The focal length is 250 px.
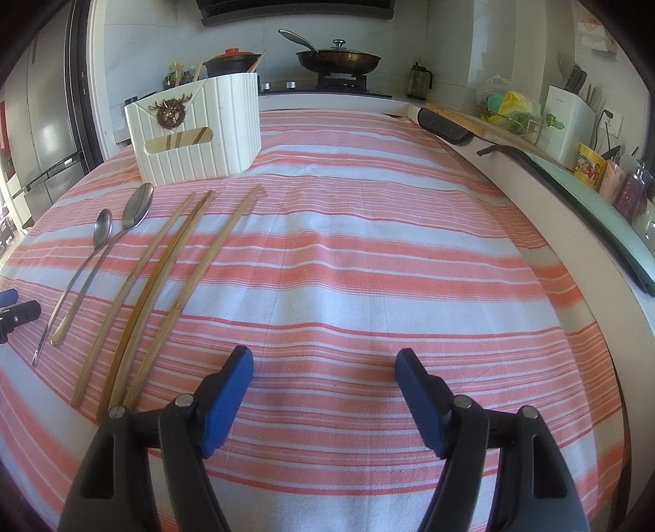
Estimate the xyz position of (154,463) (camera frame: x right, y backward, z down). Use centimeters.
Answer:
(-7.9, -7.4, 8.4)

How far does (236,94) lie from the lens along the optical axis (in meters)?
0.203

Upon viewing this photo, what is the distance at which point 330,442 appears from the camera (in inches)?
3.58

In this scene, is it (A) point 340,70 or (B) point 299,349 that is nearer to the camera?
(B) point 299,349

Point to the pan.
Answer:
(337, 59)

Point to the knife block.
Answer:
[569,118]

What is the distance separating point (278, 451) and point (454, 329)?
0.115 meters

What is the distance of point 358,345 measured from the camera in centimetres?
12.5

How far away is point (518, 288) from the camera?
6.05 inches

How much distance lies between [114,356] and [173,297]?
0.189 feet

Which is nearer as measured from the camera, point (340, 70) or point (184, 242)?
point (184, 242)

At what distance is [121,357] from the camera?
10.8 cm

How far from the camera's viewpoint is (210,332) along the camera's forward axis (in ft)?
0.420

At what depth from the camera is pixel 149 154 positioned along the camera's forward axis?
8.91 inches

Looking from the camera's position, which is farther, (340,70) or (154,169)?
(340,70)

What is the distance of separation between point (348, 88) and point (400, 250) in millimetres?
860

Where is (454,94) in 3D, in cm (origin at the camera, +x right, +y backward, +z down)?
(48.3, -63.4, -69.3)

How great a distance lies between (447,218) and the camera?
0.698ft

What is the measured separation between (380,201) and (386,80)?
118.2 centimetres
